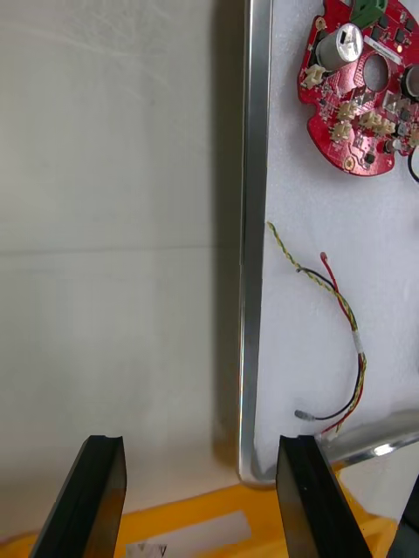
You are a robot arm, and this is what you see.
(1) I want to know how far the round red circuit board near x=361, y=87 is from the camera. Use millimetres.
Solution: approx. 196 millimetres
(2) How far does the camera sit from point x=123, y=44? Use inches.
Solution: approx. 6.2 inches
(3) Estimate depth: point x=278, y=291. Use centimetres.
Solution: approx. 23.7 centimetres
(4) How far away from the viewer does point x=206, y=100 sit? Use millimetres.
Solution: approx. 177 millimetres
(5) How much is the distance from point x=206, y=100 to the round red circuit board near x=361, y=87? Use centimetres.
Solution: approx. 9.3 centimetres
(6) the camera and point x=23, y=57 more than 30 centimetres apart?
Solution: no
